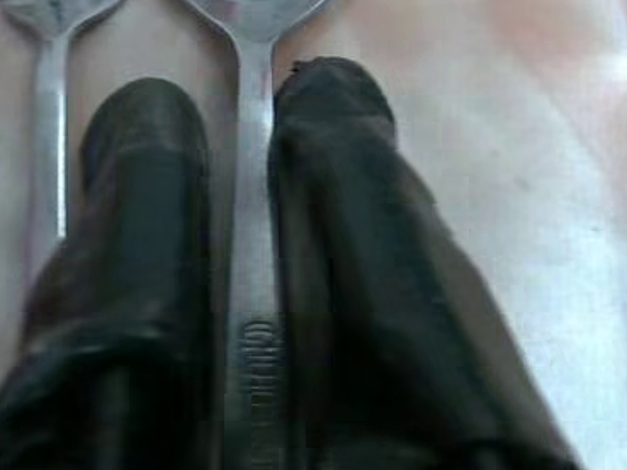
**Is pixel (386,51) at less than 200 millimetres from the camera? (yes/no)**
yes

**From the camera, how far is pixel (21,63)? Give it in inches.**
I'd say 4.0 inches.

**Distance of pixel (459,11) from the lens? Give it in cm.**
It's about 11.4 centimetres away.

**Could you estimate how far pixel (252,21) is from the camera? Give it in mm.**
Looks like 109 millimetres.

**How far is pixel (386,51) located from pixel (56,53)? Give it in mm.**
Estimated: 51 millimetres.

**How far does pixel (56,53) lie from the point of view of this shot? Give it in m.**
About 0.100 metres from the camera.

